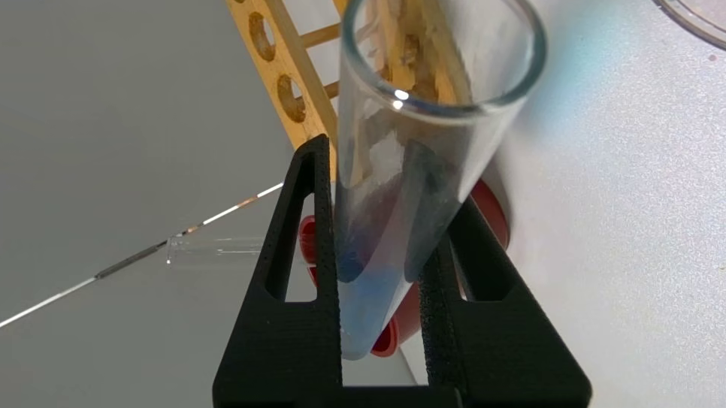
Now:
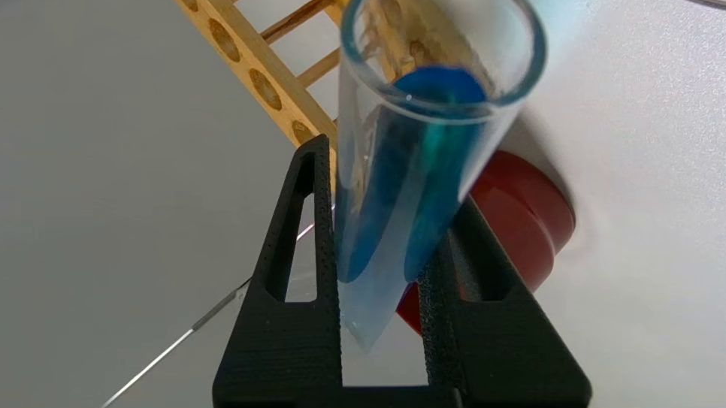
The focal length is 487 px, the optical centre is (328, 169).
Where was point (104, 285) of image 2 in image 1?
[12, 208]
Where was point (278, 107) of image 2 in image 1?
[269, 58]
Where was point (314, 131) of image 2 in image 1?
[303, 93]
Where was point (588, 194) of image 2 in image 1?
[528, 219]
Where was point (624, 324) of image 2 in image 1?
hidden
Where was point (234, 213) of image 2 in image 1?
[173, 169]
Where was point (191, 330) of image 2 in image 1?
[92, 279]
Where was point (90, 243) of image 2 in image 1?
[9, 161]
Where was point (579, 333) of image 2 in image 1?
hidden
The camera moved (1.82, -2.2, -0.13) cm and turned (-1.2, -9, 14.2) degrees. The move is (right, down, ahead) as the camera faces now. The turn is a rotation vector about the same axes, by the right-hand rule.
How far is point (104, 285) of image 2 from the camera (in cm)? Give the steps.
Match in image 1: (12, 208)
Lens distortion: small
With the camera's turn undone = (12, 208) rotated by (1.2, 9, -14.2) degrees = (127, 256)
Parallax in y = 256 - 285 = -29 px
Pixels from centre = 256 - 169 = 87 px
Depth = (focal length · move down - pixels from centre · move ahead) / parallax = (487 · (-2.2) - 87 · (-0.13)) / (-29) = (-1071.4 - (-11.31)) / (-29) = -1060.09 / (-29) = 36.6 cm
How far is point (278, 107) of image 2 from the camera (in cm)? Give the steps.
Match in image 1: (269, 58)
Lens distortion: small
With the camera's turn undone = (269, 58) rotated by (1.2, 9, -14.2) degrees = (318, 57)
Parallax in y = 57 - 107 = -50 px
Pixels from centre = 57 - 169 = -112 px
Depth = (focal length · move down - pixels from centre · move ahead) / parallax = (487 · (-2.2) - (-112) · (-0.13)) / (-50) = (-1071.4 - 14.56) / (-50) = -1085.96 / (-50) = 21.7 cm
